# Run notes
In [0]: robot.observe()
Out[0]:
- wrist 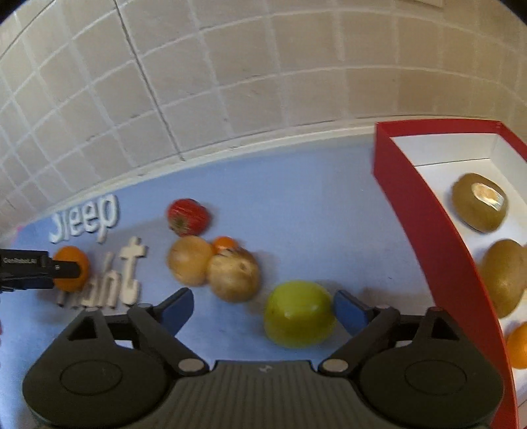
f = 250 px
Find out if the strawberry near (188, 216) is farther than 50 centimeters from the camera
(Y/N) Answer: N
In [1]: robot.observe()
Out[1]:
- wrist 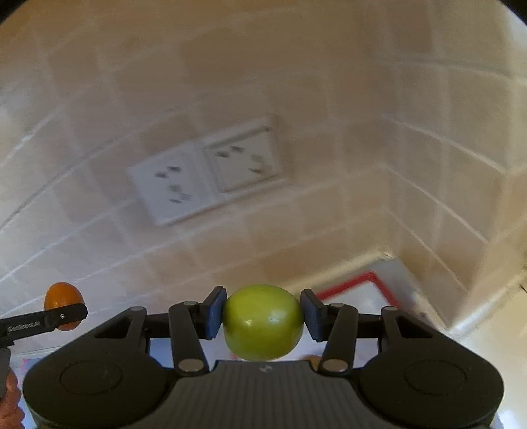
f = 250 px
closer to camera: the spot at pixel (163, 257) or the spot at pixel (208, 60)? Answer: The spot at pixel (208, 60), it seems.
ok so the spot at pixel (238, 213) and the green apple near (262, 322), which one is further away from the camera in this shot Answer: The farther one is the spot at pixel (238, 213).
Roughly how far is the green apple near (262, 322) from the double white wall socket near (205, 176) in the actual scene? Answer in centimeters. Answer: Around 19.5 centimeters, point to point.
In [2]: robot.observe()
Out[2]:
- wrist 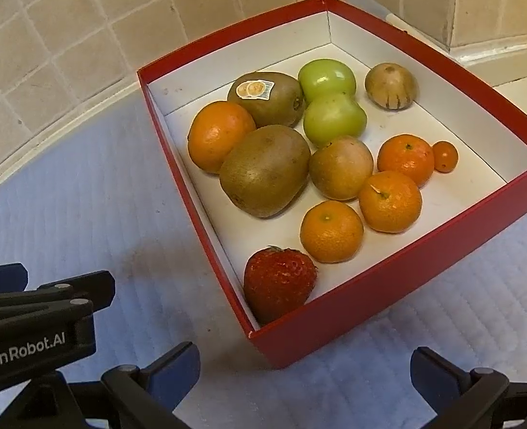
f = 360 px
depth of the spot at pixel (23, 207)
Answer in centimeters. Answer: 35.7 centimeters or so.
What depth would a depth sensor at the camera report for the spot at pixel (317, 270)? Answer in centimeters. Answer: That's 22.5 centimeters.
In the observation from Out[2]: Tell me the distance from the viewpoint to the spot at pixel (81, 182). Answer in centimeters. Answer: The camera is 35.0 centimeters from the spot at pixel (81, 182).
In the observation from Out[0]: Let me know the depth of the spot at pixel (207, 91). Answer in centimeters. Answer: Roughly 25.0 centimeters from the viewpoint.
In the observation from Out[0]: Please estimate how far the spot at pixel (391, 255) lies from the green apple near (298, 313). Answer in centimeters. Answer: Roughly 10.9 centimeters.
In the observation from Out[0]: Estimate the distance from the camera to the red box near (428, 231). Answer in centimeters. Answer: Maybe 16.5 centimeters.
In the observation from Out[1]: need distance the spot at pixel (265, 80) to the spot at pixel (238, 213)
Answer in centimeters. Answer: Close to 16.0 centimeters.
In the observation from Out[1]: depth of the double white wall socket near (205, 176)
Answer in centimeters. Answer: 26.3 centimeters or so.
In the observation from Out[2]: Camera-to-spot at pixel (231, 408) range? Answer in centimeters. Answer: It's about 19.1 centimeters away.
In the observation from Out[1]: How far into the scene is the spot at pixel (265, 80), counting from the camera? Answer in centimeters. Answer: The spot at pixel (265, 80) sits about 21.9 centimeters away.
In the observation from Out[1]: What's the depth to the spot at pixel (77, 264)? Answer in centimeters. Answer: It's about 29.1 centimeters away.
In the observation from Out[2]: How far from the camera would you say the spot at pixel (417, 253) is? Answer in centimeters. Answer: 16.5 centimeters.
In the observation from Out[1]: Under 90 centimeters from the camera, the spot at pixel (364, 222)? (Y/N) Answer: Y
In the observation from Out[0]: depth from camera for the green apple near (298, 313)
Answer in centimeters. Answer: Its depth is about 15.0 centimeters.
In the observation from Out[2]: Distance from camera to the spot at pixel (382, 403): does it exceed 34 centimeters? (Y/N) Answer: N
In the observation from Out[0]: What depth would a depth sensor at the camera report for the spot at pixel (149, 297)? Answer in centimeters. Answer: Roughly 22.1 centimeters from the viewpoint.
